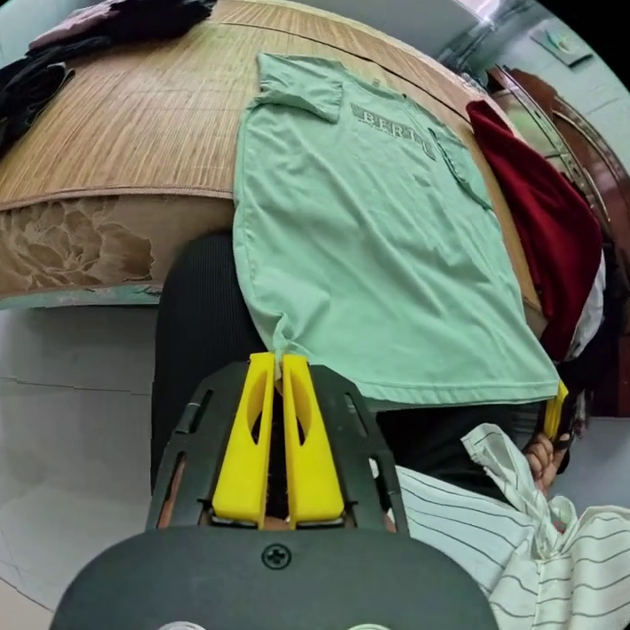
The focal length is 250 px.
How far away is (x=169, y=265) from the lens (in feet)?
1.19

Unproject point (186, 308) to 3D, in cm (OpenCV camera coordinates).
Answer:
(-14.0, -1.1, 25.3)

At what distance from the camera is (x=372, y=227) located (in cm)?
37.1

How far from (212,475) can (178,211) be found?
1.127 feet

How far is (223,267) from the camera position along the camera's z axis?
0.28 m

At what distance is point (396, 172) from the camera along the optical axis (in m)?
0.45

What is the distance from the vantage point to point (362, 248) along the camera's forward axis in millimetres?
381

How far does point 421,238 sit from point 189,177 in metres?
0.37

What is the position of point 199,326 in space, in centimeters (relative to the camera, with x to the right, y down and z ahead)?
(-12.1, 0.9, 24.5)

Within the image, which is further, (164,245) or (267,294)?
(164,245)

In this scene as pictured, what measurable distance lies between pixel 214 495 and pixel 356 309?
0.33m

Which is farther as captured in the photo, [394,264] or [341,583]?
[394,264]

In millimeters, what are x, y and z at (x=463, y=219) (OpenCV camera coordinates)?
(326, -218, 492)

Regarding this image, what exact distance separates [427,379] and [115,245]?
515 millimetres

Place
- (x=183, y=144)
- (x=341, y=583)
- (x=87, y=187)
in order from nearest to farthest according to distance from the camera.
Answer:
(x=341, y=583) < (x=87, y=187) < (x=183, y=144)

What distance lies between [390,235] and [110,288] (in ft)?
1.67

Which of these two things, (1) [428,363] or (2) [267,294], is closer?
(2) [267,294]

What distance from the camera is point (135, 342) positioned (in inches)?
28.79

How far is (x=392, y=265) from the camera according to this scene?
382 millimetres

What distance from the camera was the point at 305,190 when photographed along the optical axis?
1.153 ft

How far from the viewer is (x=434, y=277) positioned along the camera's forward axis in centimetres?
41.4

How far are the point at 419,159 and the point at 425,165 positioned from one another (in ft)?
0.06

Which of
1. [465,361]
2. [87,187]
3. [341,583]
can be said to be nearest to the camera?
[341,583]
